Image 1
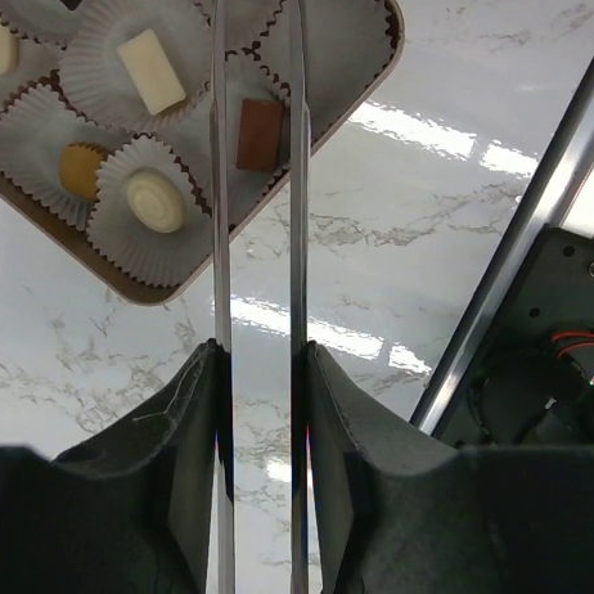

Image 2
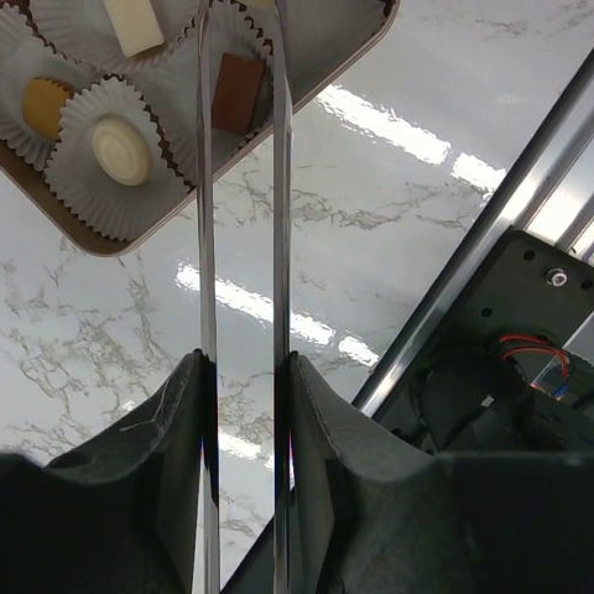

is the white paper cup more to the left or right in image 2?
left

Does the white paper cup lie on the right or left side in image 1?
left

